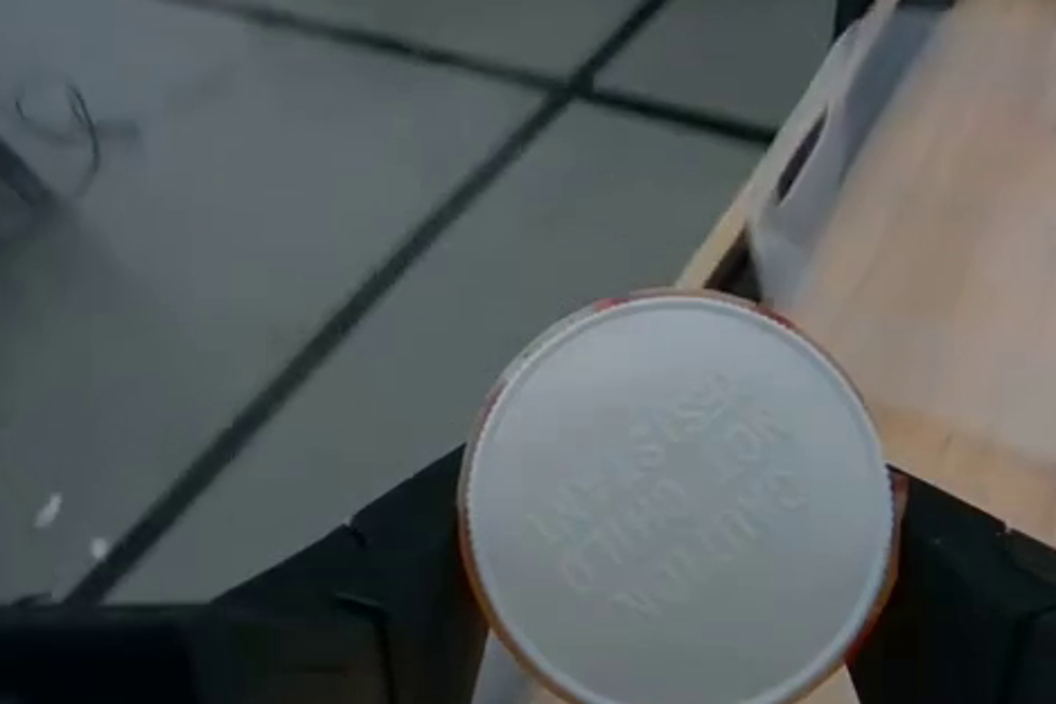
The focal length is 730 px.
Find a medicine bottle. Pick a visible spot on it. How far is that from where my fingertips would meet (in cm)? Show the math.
Where the fingertips would meet: pixel (665, 478), depth ≈ 11.0 cm
Medicine bottle: pixel (675, 508), depth ≈ 8.0 cm
Forward = object depth - fingertip depth = 8.0 - 11.0 = -3.0 cm
Right of the fingertips ≈ -0.2 cm
Down from the fingertips ≈ -0.2 cm
Total distance = √(forward² + right² + down²) = √((-3.0)² + (-0.2)² + (-0.2)²) = 3.0 cm
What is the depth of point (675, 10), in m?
2.048
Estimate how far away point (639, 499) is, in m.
0.080
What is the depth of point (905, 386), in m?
0.283
